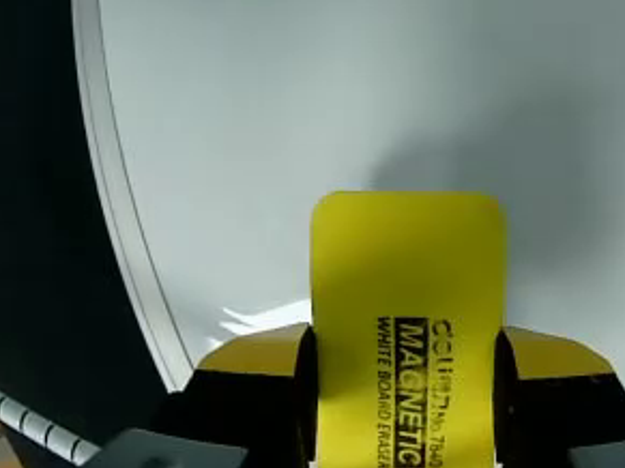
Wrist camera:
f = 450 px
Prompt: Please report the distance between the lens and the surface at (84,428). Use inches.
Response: around 8.1 in

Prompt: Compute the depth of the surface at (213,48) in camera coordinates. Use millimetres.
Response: around 181 mm

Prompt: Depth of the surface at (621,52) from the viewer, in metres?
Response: around 0.149 m

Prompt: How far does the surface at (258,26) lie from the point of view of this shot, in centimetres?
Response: around 17.7 cm

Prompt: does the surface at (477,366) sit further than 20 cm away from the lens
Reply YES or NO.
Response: NO

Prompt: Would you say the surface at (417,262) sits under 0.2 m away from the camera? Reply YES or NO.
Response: YES

